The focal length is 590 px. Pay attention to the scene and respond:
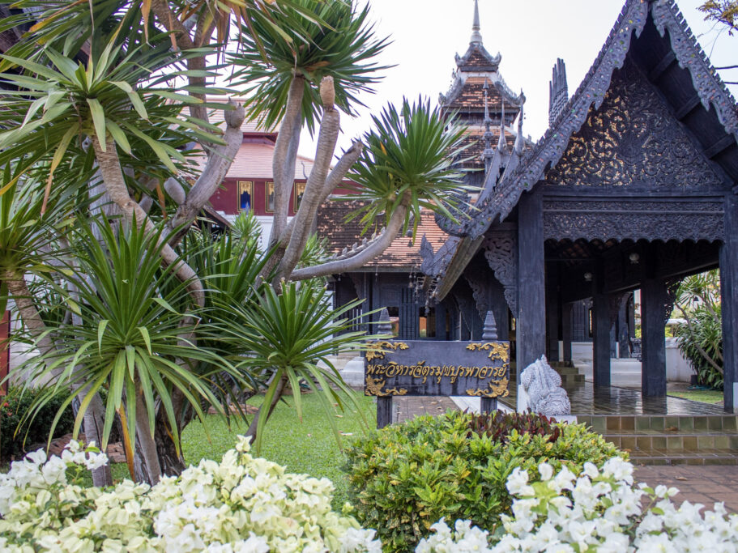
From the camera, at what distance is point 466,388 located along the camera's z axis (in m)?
4.79

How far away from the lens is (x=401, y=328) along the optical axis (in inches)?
654

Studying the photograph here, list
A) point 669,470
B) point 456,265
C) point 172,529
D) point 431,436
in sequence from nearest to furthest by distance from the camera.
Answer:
point 172,529, point 431,436, point 669,470, point 456,265

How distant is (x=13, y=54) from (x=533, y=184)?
4550 mm

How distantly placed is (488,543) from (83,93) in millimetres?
2510

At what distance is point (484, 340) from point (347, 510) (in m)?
2.92

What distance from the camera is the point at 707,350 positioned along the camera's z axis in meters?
14.2

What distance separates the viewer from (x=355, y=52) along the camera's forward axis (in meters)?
4.05

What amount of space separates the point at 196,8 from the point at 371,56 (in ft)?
4.51

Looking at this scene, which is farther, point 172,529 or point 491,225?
point 491,225

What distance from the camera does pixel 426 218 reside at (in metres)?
16.6

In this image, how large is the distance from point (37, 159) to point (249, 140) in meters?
24.6

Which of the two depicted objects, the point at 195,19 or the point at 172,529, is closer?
the point at 172,529

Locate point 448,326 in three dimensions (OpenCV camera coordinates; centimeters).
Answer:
(237, 150, 1748)

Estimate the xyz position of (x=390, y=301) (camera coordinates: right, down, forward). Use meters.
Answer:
(0.62, 0.71, 16.49)

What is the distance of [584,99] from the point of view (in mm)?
6001

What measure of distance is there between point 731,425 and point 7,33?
11.3 meters

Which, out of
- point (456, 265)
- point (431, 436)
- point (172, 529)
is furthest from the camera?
point (456, 265)

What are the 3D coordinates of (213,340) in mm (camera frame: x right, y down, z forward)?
(-864, 356, 3263)

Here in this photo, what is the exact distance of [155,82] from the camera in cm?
307

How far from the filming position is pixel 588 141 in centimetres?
661

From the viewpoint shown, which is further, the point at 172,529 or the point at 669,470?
the point at 669,470

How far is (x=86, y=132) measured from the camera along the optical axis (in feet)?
9.13
